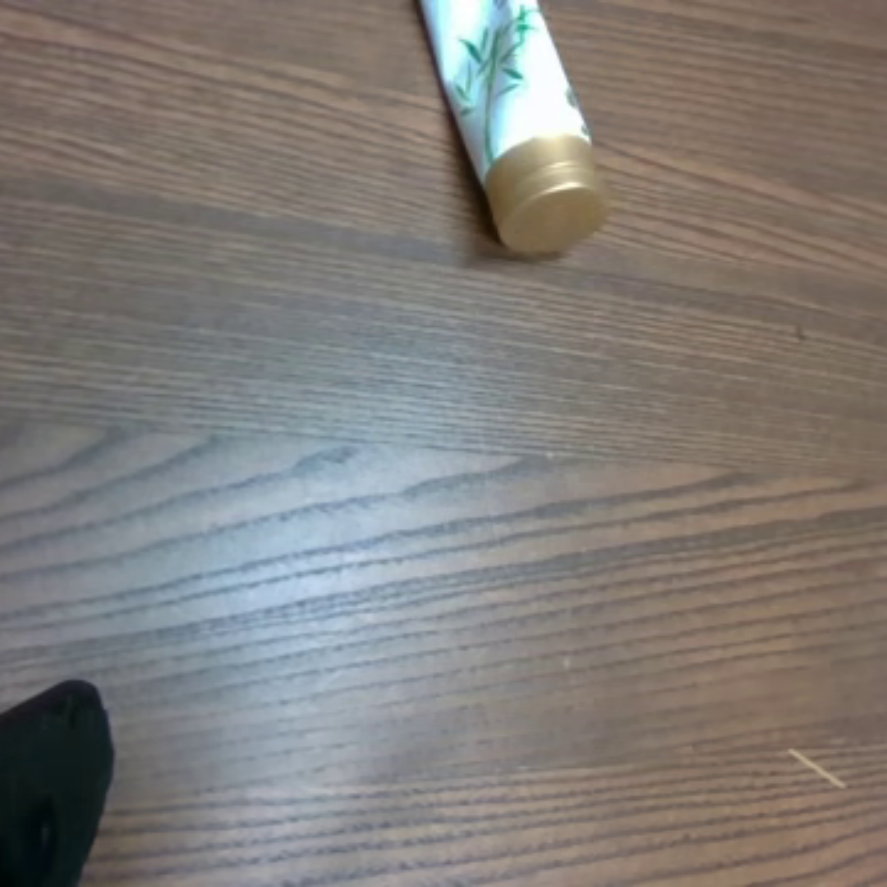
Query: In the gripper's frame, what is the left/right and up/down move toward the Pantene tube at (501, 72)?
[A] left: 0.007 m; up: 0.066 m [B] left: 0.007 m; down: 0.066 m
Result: [A]
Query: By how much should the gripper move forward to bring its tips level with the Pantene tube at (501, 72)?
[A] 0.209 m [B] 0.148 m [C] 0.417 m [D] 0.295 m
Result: [D]
